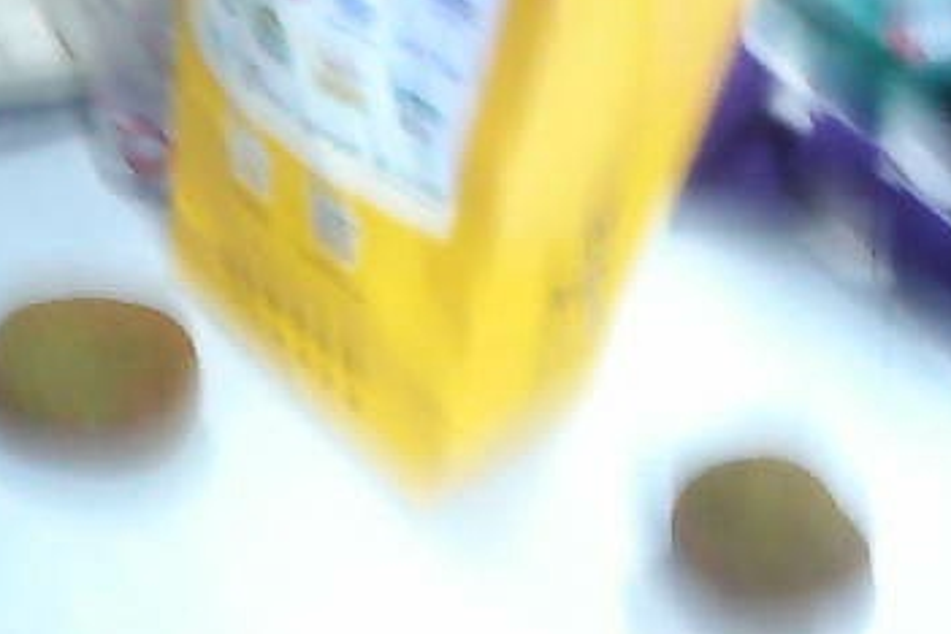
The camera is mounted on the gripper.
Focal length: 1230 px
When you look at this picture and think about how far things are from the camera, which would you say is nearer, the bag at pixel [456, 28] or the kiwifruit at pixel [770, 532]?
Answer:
The bag.
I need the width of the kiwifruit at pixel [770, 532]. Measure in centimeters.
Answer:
Roughly 5 centimeters.
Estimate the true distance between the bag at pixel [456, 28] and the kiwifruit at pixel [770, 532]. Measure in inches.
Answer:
Roughly 7 inches.
